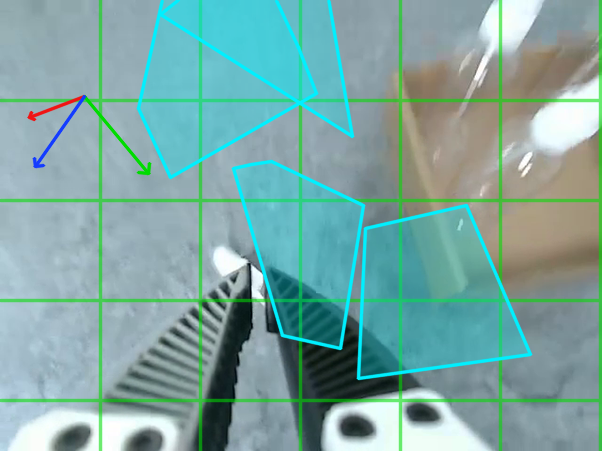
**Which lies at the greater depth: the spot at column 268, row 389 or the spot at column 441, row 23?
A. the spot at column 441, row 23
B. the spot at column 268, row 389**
A

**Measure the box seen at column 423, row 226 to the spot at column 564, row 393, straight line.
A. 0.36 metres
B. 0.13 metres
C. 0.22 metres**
B

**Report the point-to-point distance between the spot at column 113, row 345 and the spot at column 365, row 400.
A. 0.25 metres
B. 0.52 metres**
A

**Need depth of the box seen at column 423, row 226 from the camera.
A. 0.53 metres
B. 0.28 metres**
B

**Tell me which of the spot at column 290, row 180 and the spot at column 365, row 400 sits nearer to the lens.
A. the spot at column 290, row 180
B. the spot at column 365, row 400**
B

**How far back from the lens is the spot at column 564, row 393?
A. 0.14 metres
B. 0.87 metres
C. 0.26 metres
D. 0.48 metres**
C

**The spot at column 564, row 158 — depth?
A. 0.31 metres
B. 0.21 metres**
A

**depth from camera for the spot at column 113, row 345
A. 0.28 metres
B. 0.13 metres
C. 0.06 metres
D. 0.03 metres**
A

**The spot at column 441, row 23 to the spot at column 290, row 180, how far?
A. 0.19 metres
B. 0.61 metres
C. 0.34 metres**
A

